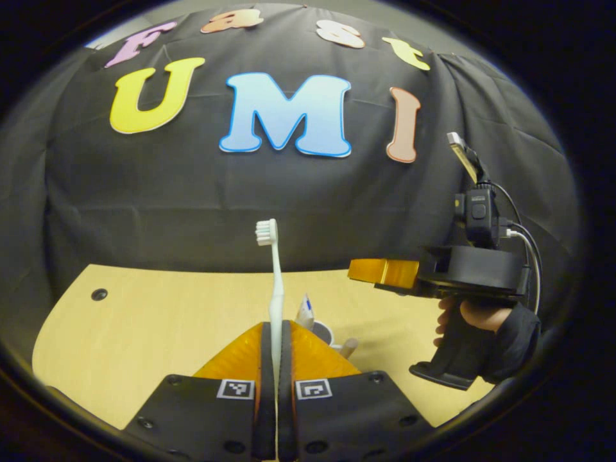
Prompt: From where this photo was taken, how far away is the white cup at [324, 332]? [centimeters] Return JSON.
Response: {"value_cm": 33.3}

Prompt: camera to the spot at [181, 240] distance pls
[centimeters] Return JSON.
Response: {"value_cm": 61.4}

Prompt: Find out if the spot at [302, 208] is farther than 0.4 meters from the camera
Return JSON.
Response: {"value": true}

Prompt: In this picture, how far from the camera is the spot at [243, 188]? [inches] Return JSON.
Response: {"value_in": 24.8}

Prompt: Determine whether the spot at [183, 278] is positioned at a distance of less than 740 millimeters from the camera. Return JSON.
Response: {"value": true}

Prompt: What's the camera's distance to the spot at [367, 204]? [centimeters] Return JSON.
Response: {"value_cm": 74.2}

